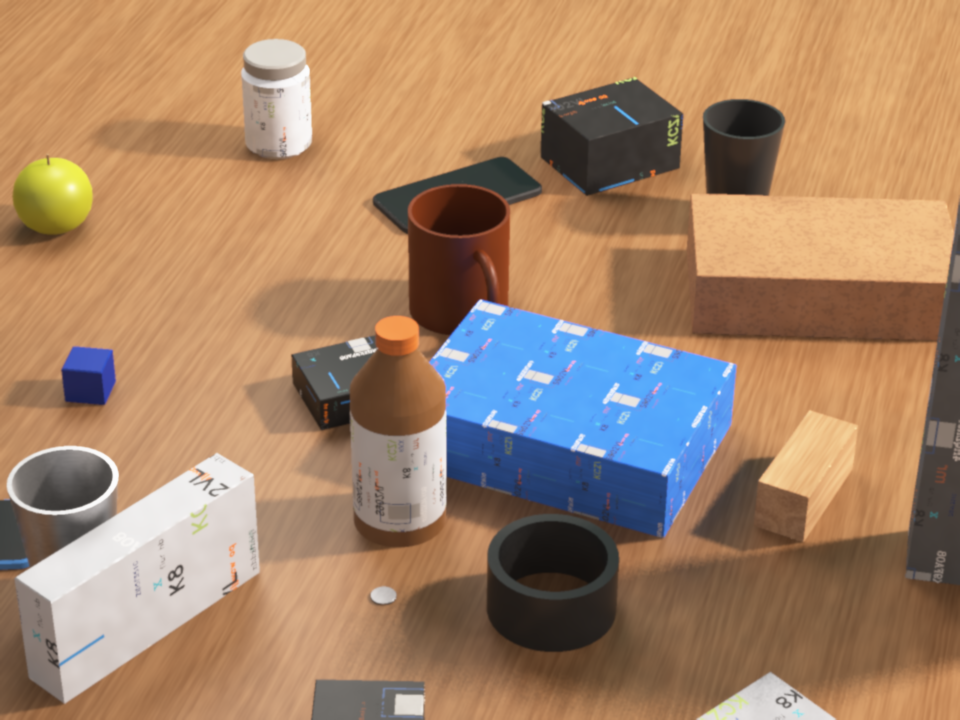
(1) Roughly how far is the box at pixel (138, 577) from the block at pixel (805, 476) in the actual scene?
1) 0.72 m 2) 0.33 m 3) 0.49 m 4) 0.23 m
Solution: 3
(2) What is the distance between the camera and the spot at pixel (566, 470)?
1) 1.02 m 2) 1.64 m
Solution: 2
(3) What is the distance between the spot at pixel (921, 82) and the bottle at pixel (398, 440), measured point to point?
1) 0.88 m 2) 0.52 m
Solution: 1
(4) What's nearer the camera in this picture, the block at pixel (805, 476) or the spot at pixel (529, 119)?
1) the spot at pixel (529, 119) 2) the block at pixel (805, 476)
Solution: 2
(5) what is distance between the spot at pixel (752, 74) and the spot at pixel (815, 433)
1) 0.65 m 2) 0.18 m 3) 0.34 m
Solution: 1
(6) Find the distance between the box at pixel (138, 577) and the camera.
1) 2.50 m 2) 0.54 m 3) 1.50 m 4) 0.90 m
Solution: 3
